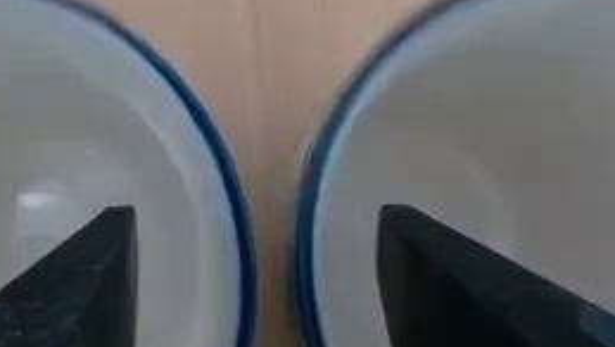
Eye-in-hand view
* **the surface at x=604, y=314 camera range:** 8 cm.
* **the surface at x=174, y=8 camera range:** 21 cm.
* **the surface at x=328, y=24 camera range:** 22 cm.
